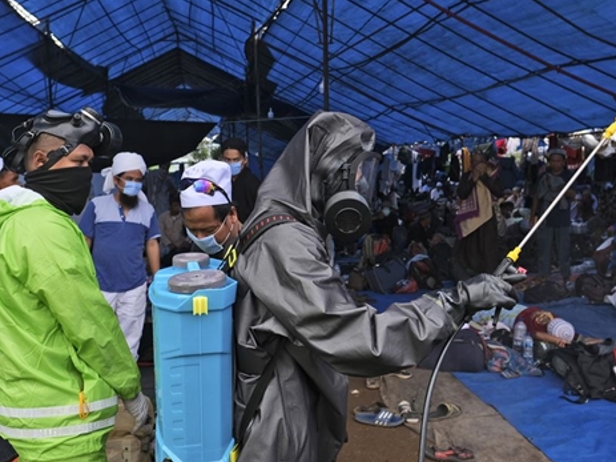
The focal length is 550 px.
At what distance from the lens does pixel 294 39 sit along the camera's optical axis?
1068cm

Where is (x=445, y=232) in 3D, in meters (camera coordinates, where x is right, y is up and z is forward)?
(2.62, -0.02, 10.59)

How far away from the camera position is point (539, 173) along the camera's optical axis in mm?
10087

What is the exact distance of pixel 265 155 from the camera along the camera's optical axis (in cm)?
1825

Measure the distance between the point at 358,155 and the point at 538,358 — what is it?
4.39 meters

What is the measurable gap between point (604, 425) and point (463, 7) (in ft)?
15.7

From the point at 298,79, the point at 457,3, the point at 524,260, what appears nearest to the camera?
the point at 457,3

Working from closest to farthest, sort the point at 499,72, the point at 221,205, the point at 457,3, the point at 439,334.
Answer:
the point at 439,334 → the point at 221,205 → the point at 457,3 → the point at 499,72

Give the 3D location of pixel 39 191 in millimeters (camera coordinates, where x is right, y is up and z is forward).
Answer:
(-946, 141, 1949)

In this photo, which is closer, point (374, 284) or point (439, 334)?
point (439, 334)

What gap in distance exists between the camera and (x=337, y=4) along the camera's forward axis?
8.19 meters

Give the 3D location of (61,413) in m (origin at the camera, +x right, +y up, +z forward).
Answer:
(-0.79, -0.58, 1.79)

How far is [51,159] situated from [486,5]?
5638 mm

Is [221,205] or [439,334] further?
[221,205]

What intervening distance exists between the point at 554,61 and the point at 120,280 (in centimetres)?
582

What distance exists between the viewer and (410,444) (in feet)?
12.7

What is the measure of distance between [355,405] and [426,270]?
457cm

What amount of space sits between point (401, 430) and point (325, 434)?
2.50 meters

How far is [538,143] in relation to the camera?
427 inches

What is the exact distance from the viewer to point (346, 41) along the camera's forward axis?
30.5 feet

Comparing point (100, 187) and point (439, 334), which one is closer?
point (439, 334)

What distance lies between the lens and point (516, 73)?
305 inches

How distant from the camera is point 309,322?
54.9 inches
